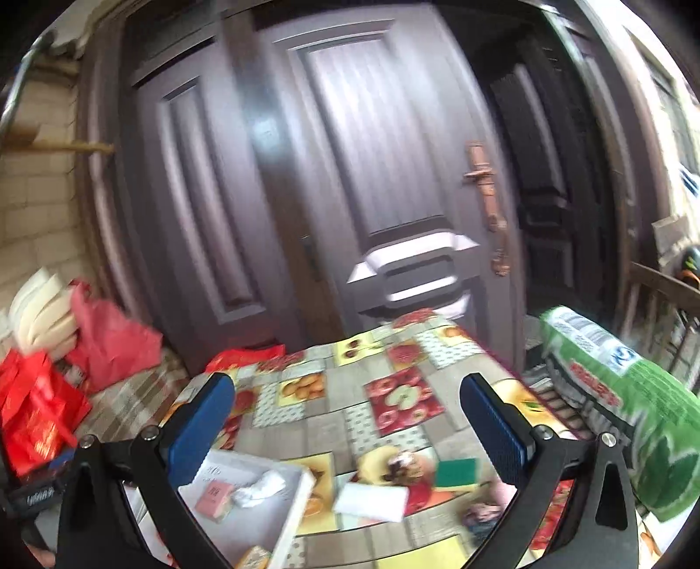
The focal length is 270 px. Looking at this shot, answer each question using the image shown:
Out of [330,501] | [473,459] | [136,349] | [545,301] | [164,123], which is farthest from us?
[545,301]

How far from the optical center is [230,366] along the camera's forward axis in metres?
0.956

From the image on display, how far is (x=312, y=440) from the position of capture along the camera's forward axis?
439 mm

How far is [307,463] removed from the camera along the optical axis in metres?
0.389

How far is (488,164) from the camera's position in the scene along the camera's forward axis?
2.762 feet

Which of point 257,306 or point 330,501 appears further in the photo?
point 257,306

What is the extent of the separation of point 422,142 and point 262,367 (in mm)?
924

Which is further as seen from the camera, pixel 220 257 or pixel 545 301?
pixel 545 301

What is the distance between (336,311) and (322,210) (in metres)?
0.356

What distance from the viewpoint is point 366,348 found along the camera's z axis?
695 millimetres

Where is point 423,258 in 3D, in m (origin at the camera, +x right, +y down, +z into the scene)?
(0.280, -0.140, 0.960)

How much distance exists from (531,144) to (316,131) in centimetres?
138.2

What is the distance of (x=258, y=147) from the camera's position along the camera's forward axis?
0.703 meters

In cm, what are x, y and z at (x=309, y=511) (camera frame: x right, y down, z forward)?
(-5.4, 30.8, 29.1)

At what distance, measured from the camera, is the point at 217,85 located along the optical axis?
2.321 feet

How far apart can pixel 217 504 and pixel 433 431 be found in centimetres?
36.5

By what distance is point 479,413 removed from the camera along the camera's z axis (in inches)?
3.48

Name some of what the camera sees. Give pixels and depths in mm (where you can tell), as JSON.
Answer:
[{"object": "tray", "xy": [302, 490], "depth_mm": 303}, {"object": "green package", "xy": [621, 403]}, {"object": "green sponge", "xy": [457, 473], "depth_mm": 270}]
